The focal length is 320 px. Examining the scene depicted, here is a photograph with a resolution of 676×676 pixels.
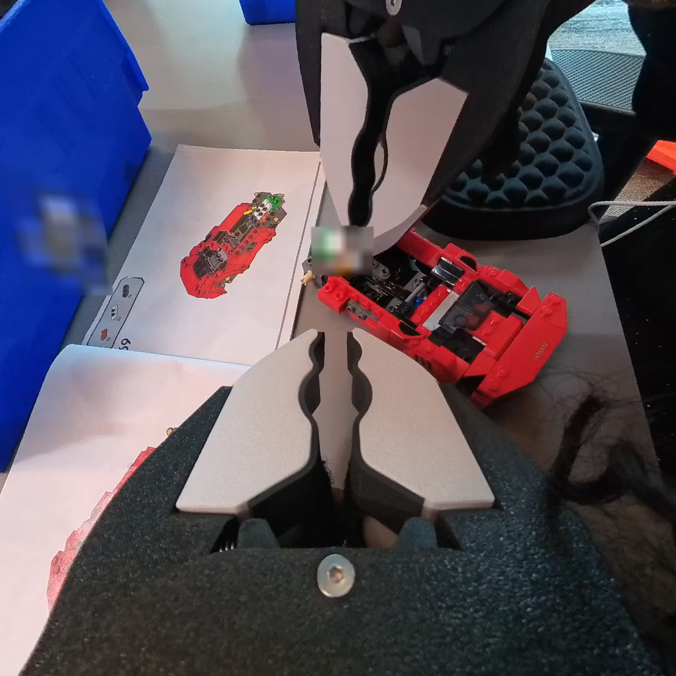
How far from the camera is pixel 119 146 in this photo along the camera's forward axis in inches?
9.25

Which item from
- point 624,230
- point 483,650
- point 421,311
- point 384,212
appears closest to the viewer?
point 483,650

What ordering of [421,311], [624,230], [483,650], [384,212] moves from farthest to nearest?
1. [624,230]
2. [421,311]
3. [384,212]
4. [483,650]

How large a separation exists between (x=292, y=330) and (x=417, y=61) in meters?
0.13

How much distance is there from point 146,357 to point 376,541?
0.15 metres

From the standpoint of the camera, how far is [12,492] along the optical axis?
155mm

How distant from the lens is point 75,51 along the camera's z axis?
0.19m

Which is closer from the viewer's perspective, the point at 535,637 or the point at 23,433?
the point at 535,637

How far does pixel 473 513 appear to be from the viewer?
0.199 ft

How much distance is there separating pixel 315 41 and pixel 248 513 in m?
0.17

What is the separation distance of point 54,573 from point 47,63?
25.7cm

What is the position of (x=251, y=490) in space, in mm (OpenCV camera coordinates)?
(-18, 32, 65)

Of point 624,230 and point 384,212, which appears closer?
point 384,212

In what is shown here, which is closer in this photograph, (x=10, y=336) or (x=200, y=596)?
(x=200, y=596)

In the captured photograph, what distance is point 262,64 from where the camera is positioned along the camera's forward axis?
320 millimetres

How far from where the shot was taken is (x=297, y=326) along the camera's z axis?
0.637ft

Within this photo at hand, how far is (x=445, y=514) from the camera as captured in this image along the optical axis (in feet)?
0.20

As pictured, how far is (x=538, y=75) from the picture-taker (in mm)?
250

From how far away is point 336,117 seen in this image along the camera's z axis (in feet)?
0.47

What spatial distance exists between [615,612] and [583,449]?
133 mm

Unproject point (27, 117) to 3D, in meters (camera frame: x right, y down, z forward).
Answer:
(-0.157, -0.111, 0.167)

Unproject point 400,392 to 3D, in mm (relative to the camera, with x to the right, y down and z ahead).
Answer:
(18, 16, 92)

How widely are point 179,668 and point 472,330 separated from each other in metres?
0.15
